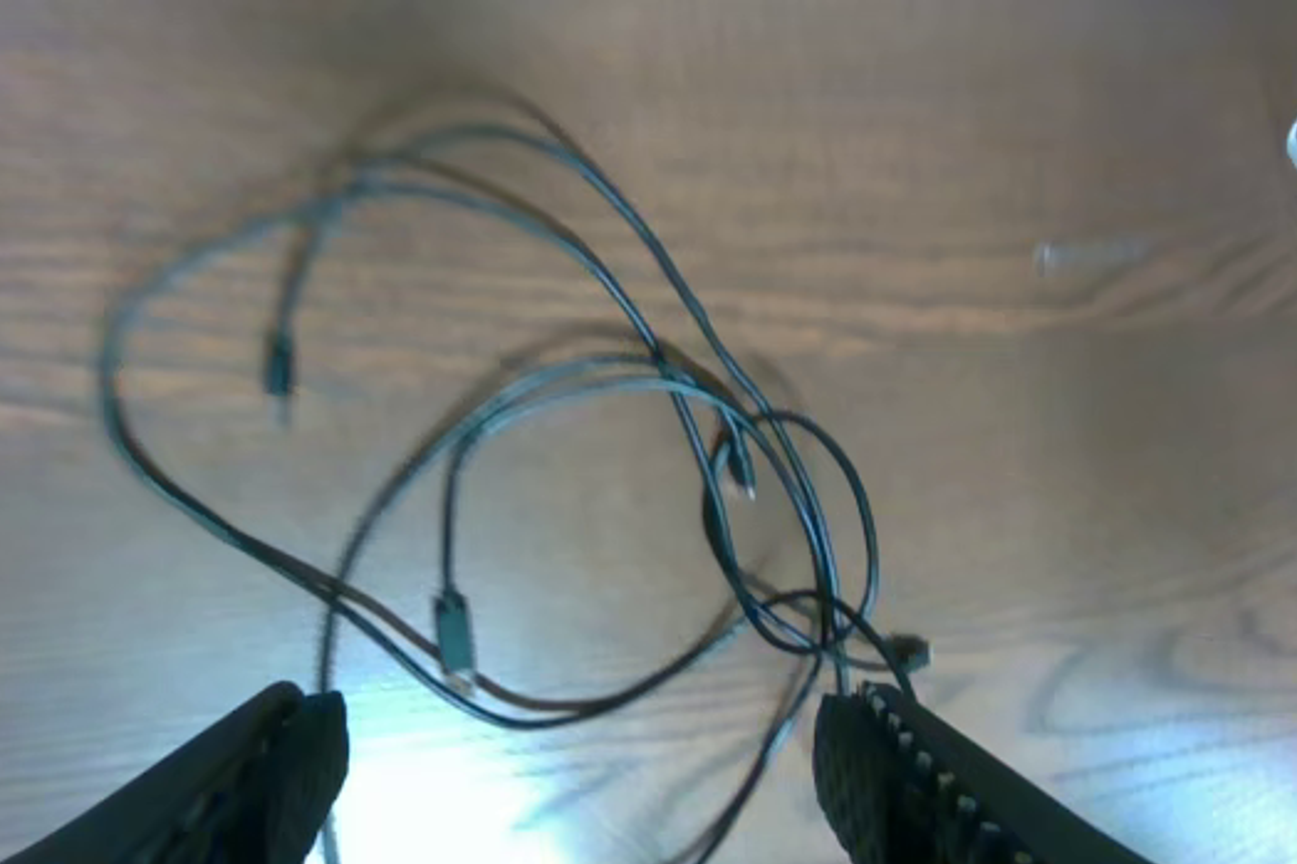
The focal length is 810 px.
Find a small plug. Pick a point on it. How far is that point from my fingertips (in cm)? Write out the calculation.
Where the fingertips would meet: pixel (577, 731), depth ≈ 9.5 cm
Small plug: pixel (456, 639), depth ≈ 34.7 cm
Forward = object depth - fingertip depth = 34.7 - 9.5 = 25.2 cm
Right of the fingertips ≈ -5.5 cm
Down from the fingertips ≈ 5.0 cm
Distance = sqrt(forward^2 + right^2 + down^2) = sqrt(25.2^2 + (-5.5)^2 + 5.0^2) = 26.3 cm
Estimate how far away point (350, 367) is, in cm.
33.7
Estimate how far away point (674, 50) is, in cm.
38.3
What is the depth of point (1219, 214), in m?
0.493
